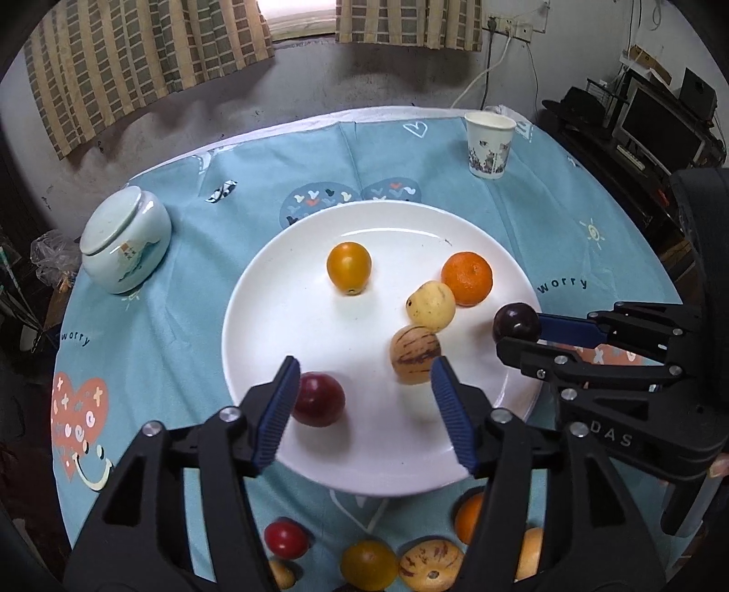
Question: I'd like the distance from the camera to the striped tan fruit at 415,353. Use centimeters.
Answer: 17.5 cm.

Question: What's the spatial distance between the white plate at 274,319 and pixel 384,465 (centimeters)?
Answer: 14.4 cm.

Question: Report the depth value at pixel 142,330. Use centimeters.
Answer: 22.1 cm.

